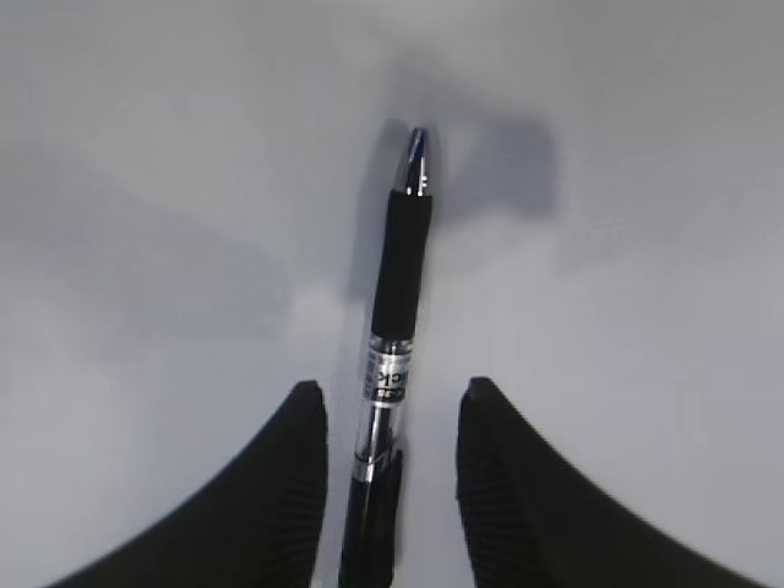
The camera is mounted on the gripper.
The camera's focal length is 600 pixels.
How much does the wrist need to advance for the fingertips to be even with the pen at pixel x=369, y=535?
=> Ignoring sideways offset, the pen at pixel x=369, y=535 is ahead of the fingertips along the gripper's axis by 25 mm.
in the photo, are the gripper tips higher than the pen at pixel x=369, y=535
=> Yes.
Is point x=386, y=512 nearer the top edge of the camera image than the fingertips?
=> No.
